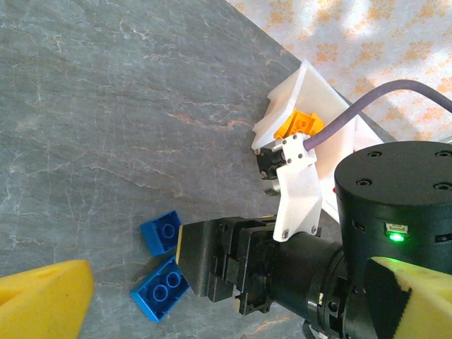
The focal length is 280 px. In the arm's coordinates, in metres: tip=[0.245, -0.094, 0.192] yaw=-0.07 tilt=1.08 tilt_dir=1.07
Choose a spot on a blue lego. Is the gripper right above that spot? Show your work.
Blue lego: pixel (162, 289)
Going straight down, the gripper lands at: (92, 296)
Error right in the image ≈ 0.053 m
Error up in the image ≈ 0.007 m
Image right, in the arm's axes = (cos(yaw), sin(yaw)) = (cos(-0.07), sin(-0.07)) = (0.998, -0.070)
Image up, in the arm's axes = (-sin(yaw), cos(yaw)) = (0.070, 0.998)
Move = error right × image right + error up × image up = 0.053 × (0.998, -0.070) + 0.007 × (0.070, 0.998) = (0.053, 0.003) m
Target = tip + move = (0.245, -0.094) + (0.053, 0.003) = (0.298, -0.091) m
Distance to move = √(0.053² + 0.003²) = 0.053 m
Lined up (within 0.02 m)? 0.053 ≥ 0.02, so no
